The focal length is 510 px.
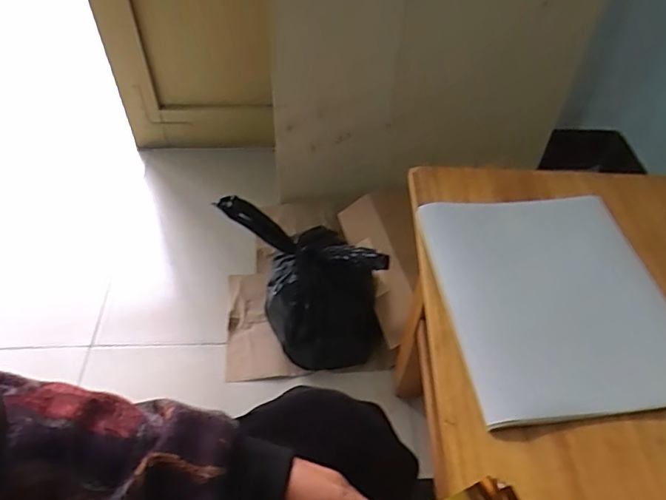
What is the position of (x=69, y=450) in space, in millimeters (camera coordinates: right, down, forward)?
(-157, 120, 303)

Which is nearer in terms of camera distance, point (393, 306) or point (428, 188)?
point (428, 188)

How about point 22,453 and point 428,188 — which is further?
point 428,188

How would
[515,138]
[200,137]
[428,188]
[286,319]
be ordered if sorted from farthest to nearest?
[200,137] > [515,138] > [286,319] > [428,188]

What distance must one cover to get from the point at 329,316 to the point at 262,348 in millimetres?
150

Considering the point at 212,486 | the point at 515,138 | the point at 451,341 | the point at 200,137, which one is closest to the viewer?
the point at 212,486

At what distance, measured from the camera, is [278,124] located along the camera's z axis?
1088 millimetres

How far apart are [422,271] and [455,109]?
0.692 m

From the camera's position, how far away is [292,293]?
0.881 meters

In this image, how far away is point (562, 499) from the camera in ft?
1.245

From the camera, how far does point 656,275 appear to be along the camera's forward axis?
516 millimetres

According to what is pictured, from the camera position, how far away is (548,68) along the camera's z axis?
1.046 meters

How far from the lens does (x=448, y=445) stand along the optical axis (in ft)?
1.329

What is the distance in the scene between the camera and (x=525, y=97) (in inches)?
42.81

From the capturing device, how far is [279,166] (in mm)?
1154

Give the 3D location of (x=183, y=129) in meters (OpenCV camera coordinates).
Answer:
(-0.369, -0.296, 1.246)

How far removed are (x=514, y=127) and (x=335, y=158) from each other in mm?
402

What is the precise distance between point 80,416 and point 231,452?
0.097 m

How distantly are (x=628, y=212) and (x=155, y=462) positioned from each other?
1.776 ft

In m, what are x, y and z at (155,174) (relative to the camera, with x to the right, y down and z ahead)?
(-0.439, -0.188, 1.255)

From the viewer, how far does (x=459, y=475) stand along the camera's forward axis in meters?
0.389

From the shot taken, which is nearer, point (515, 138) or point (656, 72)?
point (515, 138)

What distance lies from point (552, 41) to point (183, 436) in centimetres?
102.1
